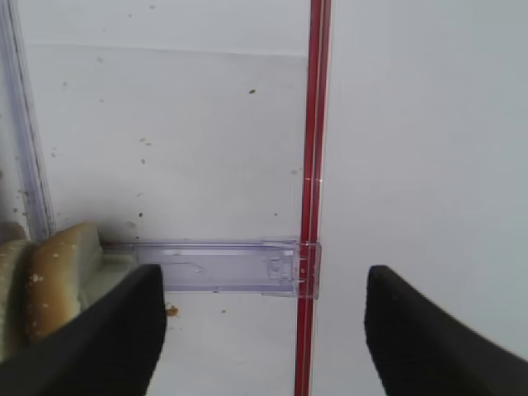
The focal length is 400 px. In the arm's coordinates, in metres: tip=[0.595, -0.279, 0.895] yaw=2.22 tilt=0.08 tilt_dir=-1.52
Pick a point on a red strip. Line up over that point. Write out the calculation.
Red strip: pixel (319, 16)
Spot straight below the gripper: (278, 172)
Gap right in the picture ≈ 0.020 m
Gap up in the picture ≈ 0.084 m
Picture right, in the arm's axes = (cos(yaw), sin(yaw)) = (cos(2.22), sin(2.22)) = (-0.605, 0.797)
Picture up, in the arm's axes = (-sin(yaw), cos(yaw)) = (-0.797, -0.605)
Move = gap right * picture right + gap up * picture up = 0.020 * (-0.605, 0.797) + 0.084 * (-0.797, -0.605) = (-0.079, -0.035) m
Goal = tip + move = (0.595, -0.279) + (-0.079, -0.035) = (0.516, -0.314) m
Distance to move = sqrt((-0.079)^2 + (-0.035)^2) = 0.086 m
Lined up to begin with (within 0.02 m)? 0.086 >= 0.02, so no
